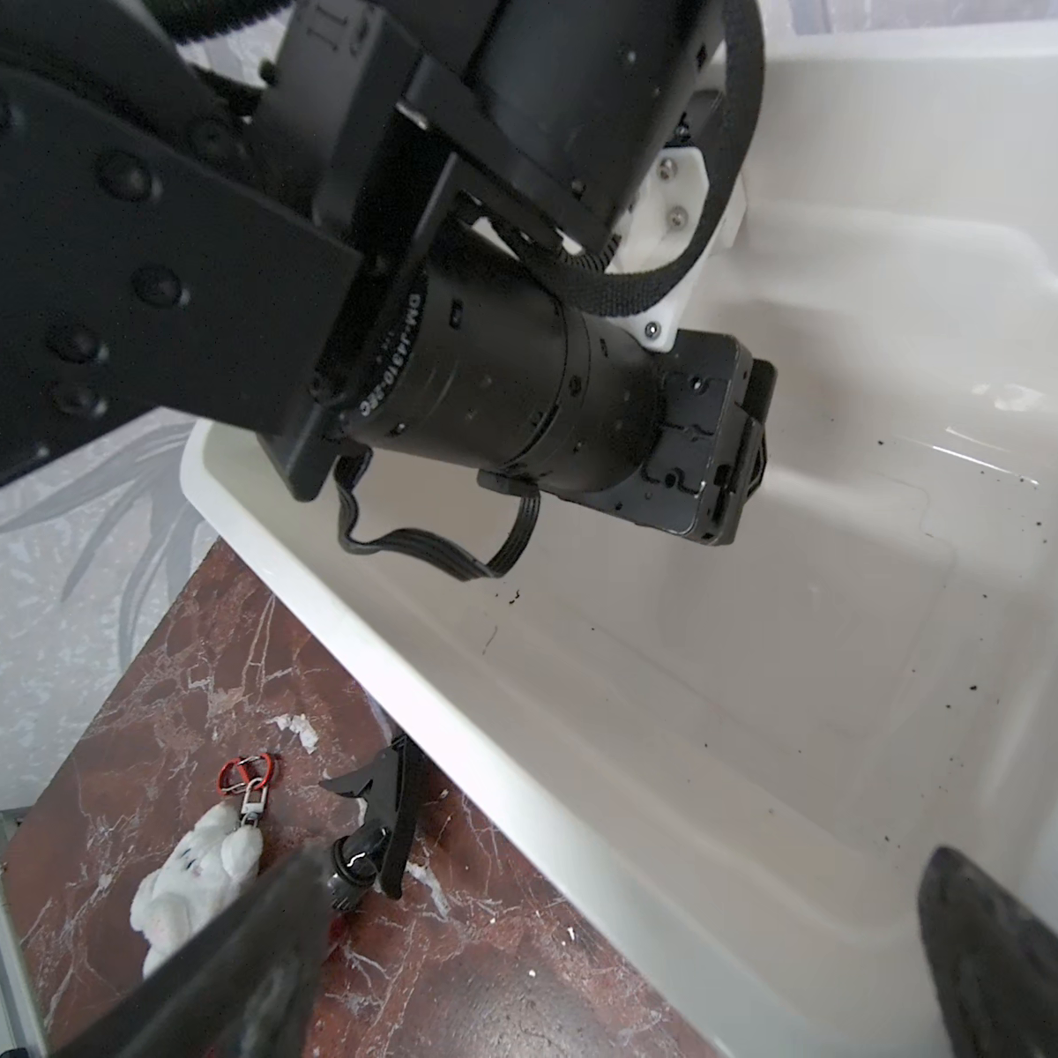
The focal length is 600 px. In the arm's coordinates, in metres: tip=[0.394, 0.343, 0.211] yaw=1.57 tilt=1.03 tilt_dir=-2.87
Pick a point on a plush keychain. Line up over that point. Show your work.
Plush keychain: pixel (195, 880)
Where the gripper would land: (666, 874)
Offset right in the image ≈ -0.326 m
Offset up in the image ≈ 0.002 m
Image right, in the arm's axes = (cos(yaw), sin(yaw)) = (cos(1.57), sin(1.57)) = (0.001, 1.000)
Image up, in the arm's axes = (-sin(yaw), cos(yaw)) = (-1.000, 0.001)
Move = offset right * image right + offset up * image up = -0.326 * (0.001, 1.000) + 0.002 * (-1.000, 0.001) = (-0.002, -0.326) m
New position = tip + move = (0.394, 0.343) + (-0.002, -0.326) = (0.392, 0.017) m
Distance to move = sqrt((-0.002)^2 + (-0.326)^2) = 0.326 m
Lined up to begin with (within 0.02 m)? 0.326 >= 0.02, so no
